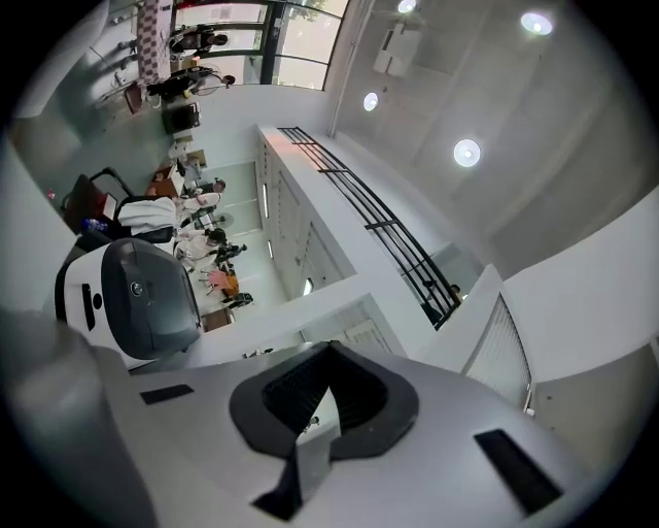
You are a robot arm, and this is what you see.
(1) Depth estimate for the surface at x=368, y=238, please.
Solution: 176 cm
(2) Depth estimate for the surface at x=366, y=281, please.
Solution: 146 cm
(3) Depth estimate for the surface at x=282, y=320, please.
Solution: 111 cm
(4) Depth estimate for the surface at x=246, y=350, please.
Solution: 95 cm
